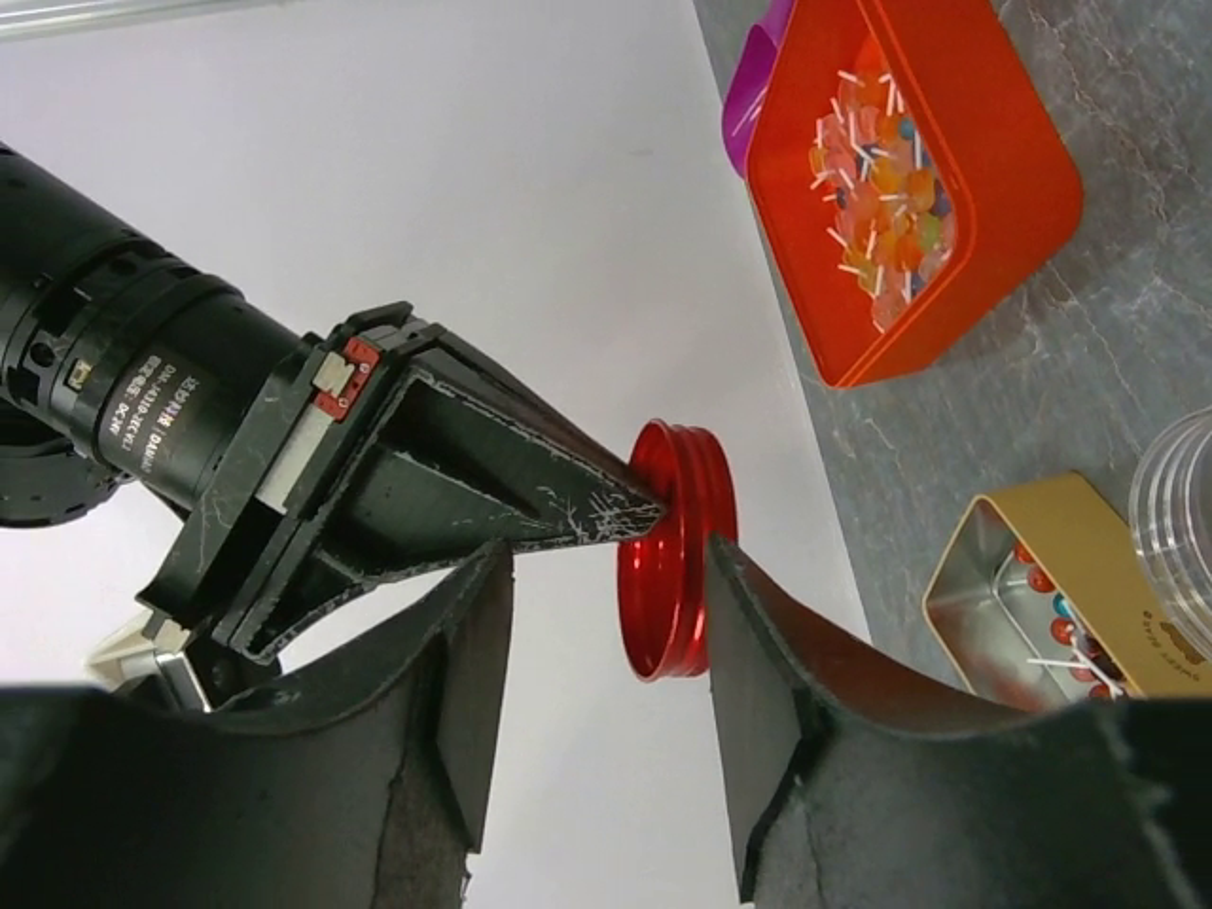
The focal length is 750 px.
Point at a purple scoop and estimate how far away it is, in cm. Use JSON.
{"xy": [747, 93], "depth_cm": 52.4}
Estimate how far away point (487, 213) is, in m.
0.673
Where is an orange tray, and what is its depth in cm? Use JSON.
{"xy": [1008, 171], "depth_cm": 31.3}
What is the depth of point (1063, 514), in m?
0.340
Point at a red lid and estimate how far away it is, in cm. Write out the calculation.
Pixel: (678, 463)
Opposite edges: (659, 676), (693, 429)
Apparent size = √((693 - 659)² + (676 - 429)²) = 249 px
Actual size ≈ 5.7 cm
Distance from the camera = focal length · actual size / apparent size = 750 · 5.7 / 249 = 17.2 cm
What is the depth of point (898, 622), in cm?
58.3
